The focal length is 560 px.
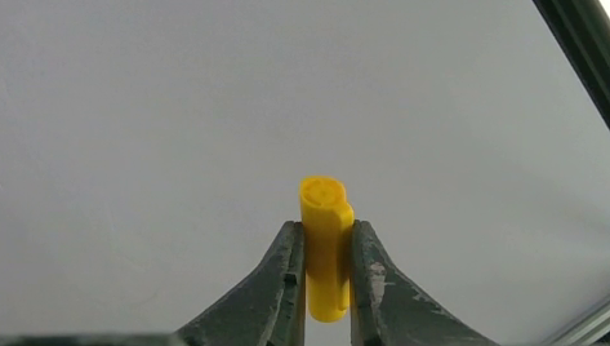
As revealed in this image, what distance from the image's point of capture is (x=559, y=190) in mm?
810

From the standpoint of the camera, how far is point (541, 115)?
798mm

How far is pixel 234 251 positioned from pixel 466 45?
0.439m

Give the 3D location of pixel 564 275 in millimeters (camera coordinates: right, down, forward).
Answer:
(392, 155, 823)

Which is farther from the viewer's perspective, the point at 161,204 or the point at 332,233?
the point at 161,204

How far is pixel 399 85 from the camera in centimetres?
78.2

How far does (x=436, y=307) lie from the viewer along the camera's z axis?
0.088 metres

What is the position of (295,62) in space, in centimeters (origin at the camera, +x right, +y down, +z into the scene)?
(-1.2, -15.3, 77.1)

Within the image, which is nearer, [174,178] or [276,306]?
[276,306]

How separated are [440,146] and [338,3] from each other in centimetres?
24.8

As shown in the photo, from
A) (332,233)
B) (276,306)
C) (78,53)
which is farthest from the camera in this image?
(78,53)

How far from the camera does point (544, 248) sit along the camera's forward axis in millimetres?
817

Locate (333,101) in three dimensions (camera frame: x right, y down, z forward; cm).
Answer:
(4.0, -10.0, 77.9)

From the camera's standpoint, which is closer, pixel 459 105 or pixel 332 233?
pixel 332 233

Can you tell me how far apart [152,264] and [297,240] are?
2.300 feet

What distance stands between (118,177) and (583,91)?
67.5 centimetres

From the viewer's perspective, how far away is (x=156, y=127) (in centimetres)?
76.9

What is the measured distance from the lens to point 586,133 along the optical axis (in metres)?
0.804

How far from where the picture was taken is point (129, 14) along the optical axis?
754mm

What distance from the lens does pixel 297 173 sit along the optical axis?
785 millimetres

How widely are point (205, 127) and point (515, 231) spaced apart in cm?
47.3

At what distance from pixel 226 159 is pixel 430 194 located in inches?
11.57

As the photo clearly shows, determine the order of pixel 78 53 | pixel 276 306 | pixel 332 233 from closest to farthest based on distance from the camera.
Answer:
pixel 276 306, pixel 332 233, pixel 78 53
